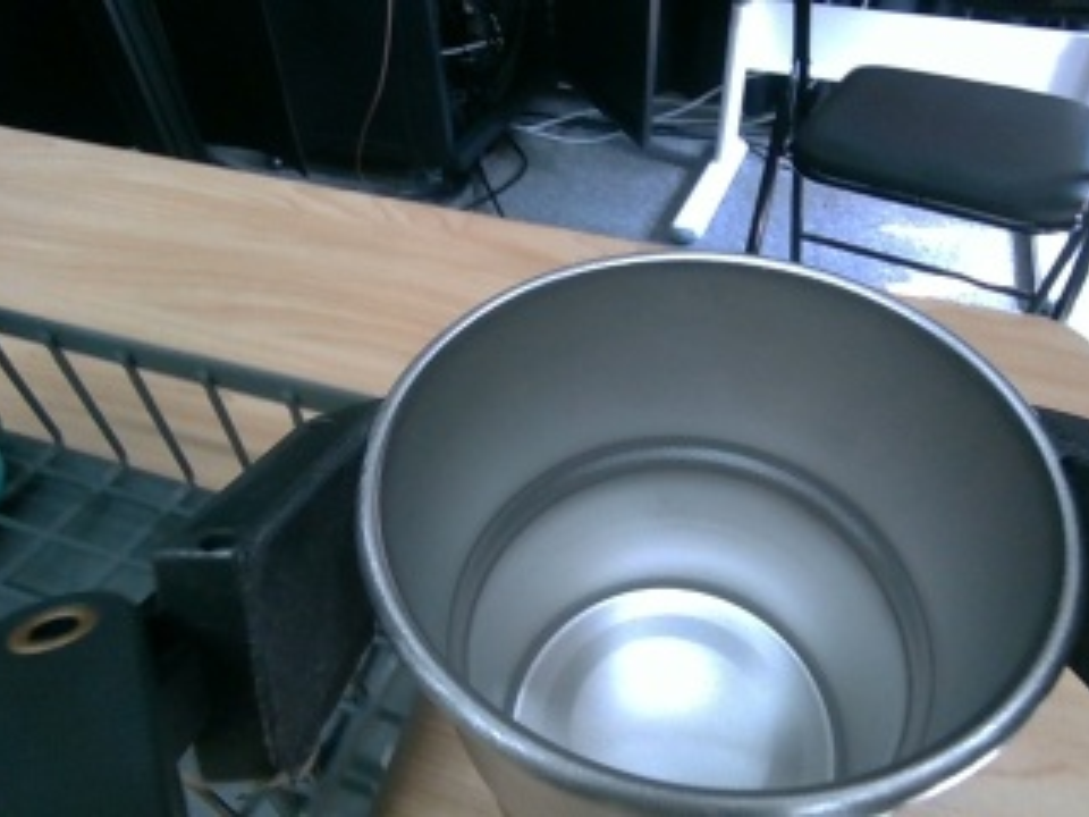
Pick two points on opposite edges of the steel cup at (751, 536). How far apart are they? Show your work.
True size ≈ 7.1 cm
Endpoints: (359, 536), (1077, 536)
Apparent size = 1077 − 359 = 718 px
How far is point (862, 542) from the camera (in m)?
0.111
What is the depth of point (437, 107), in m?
1.569
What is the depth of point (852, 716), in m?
0.111
